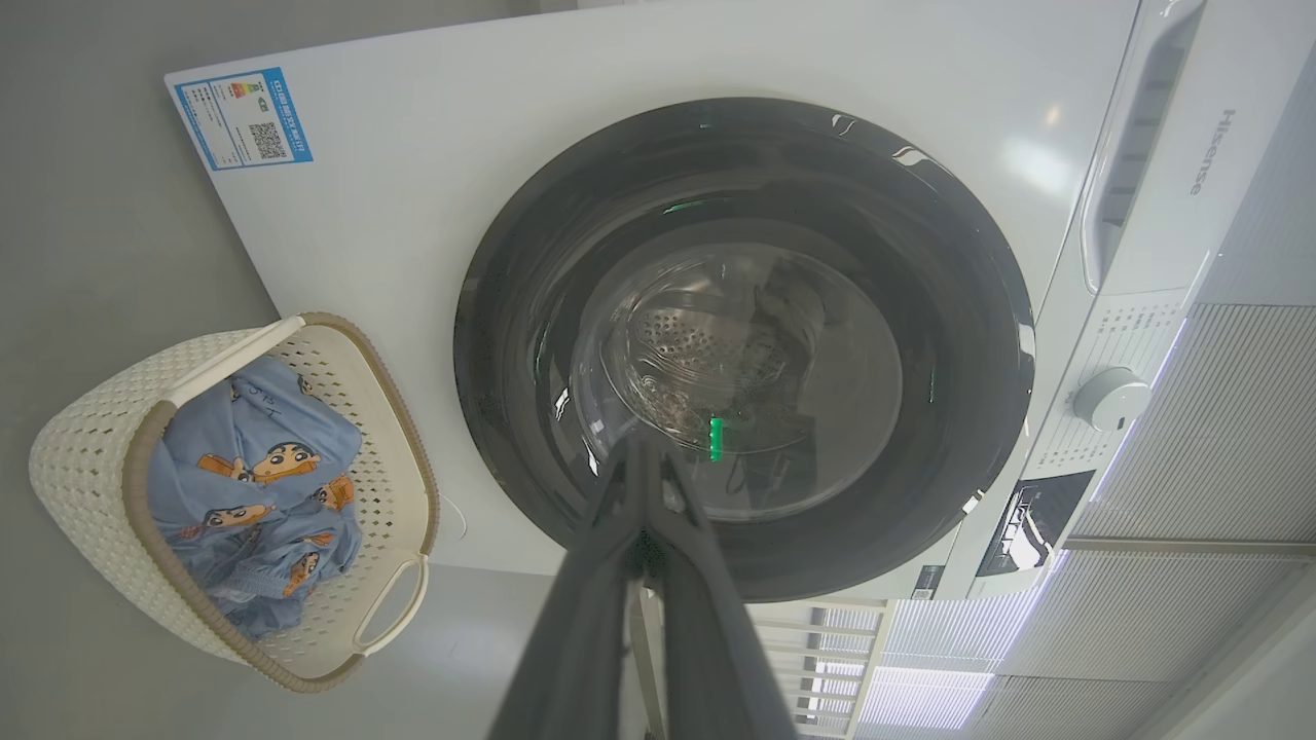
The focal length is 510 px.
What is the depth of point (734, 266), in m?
0.426
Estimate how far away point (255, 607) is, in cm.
43.1
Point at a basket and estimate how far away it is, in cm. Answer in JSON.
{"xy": [93, 452], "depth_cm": 29.3}
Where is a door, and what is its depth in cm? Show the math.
Location: (513, 309)
Endpoints: (471, 261), (1018, 423)
Size in pixels = √((1018 − 471)² + (423 − 261)²) = 570 px
Physical size ≈ 44.2 cm
Distance from the camera = focal length × physical size / size in pixels = 510 × 44.2 / 570 = 39.5 cm
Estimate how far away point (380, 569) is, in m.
0.504
